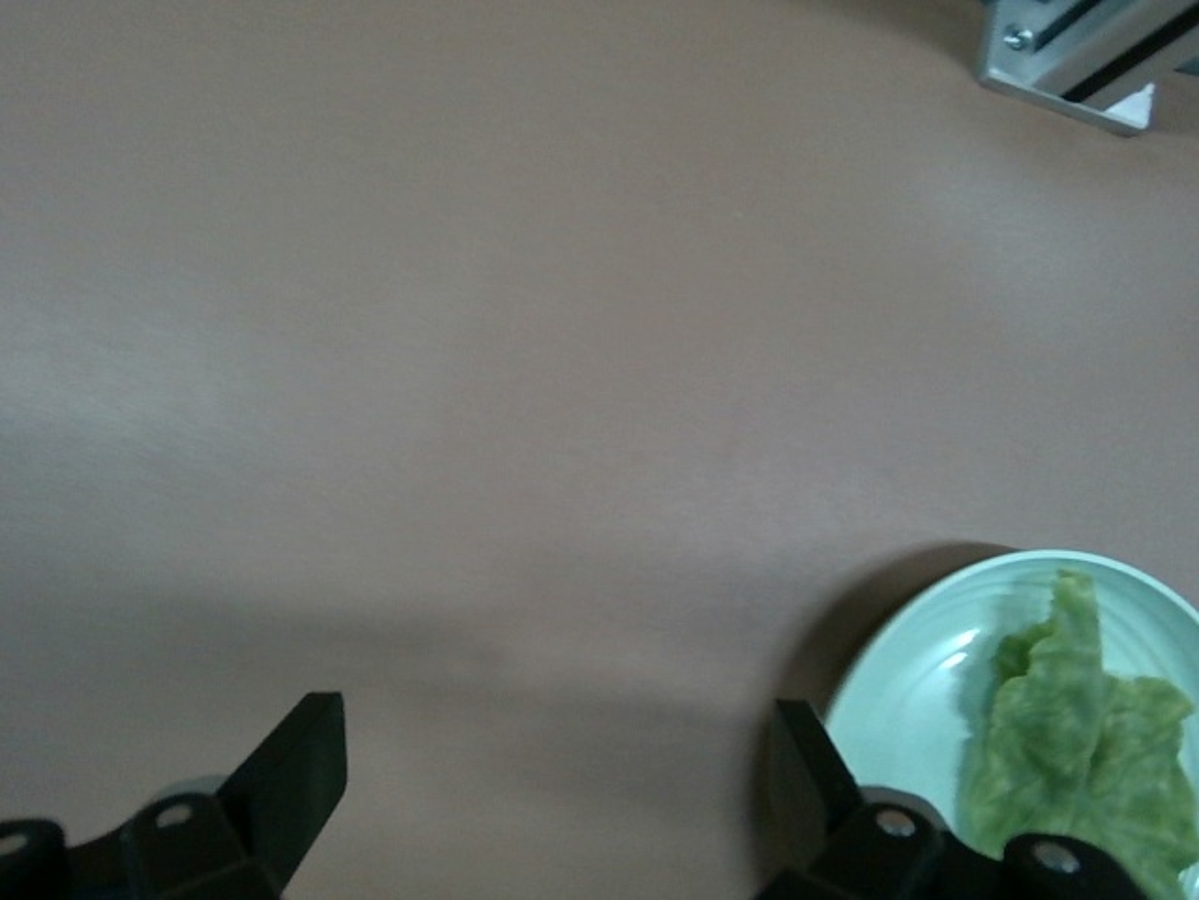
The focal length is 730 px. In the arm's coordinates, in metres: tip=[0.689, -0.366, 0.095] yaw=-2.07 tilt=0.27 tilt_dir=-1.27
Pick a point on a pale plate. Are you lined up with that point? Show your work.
Pale plate: at (905, 713)
Spot straight below the gripper: (525, 657)
Error right in the picture ≈ 0.150 m
Error up in the picture ≈ -0.028 m
Picture right, in the arm's axes = (cos(yaw), sin(yaw)) = (cos(-2.07), sin(-2.07)) = (-0.479, -0.878)
Picture up, in the arm's axes = (-sin(yaw), cos(yaw)) = (0.878, -0.479)
Move = error right × picture right + error up × picture up = 0.150 × (-0.479, -0.878) + (-0.028) × (0.878, -0.479) = (-0.096, -0.118) m
New position = tip + move = (0.689, -0.366) + (-0.096, -0.118) = (0.593, -0.484) m
Distance to move = √((-0.096)² + (-0.118)²) = 0.152 m
Lined up (within 0.02 m)? 0.152 ≥ 0.02, so no
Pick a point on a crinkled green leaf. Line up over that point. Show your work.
Crinkled green leaf: at (1080, 741)
Spot straight below the gripper: (525, 657)
Error right in the picture ≈ 0.216 m
Error up in the picture ≈ -0.039 m
Picture right, in the arm's axes = (cos(yaw), sin(yaw)) = (cos(-2.07), sin(-2.07)) = (-0.479, -0.878)
Picture up, in the arm's axes = (-sin(yaw), cos(yaw)) = (0.878, -0.479)
Move = error right × picture right + error up × picture up = 0.216 × (-0.479, -0.878) + (-0.039) × (0.878, -0.479) = (-0.138, -0.171) m
New position = tip + move = (0.689, -0.366) + (-0.138, -0.171) = (0.551, -0.537) m
Distance to move = √((-0.138)² + (-0.171)²) = 0.220 m
Already lined up (within 0.02 m)? 0.220 ≥ 0.02, so no
